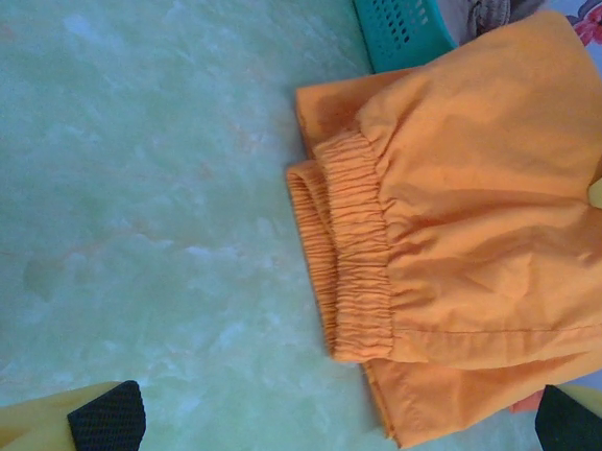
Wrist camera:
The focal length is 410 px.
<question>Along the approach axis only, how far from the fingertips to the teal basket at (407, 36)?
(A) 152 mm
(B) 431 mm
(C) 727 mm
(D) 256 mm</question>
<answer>(B) 431 mm</answer>
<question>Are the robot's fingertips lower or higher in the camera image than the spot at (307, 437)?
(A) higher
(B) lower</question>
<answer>(A) higher</answer>
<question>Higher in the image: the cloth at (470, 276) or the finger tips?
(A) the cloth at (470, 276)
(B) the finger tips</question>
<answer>(A) the cloth at (470, 276)</answer>
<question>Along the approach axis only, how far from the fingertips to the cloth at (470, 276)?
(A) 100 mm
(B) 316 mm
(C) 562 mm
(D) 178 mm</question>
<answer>(D) 178 mm</answer>
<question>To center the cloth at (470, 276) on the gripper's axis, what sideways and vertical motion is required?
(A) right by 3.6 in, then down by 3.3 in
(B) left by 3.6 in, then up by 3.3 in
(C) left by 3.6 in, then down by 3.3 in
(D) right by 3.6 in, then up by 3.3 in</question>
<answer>(A) right by 3.6 in, then down by 3.3 in</answer>
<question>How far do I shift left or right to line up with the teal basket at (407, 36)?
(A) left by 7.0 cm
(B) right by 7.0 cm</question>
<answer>(B) right by 7.0 cm</answer>
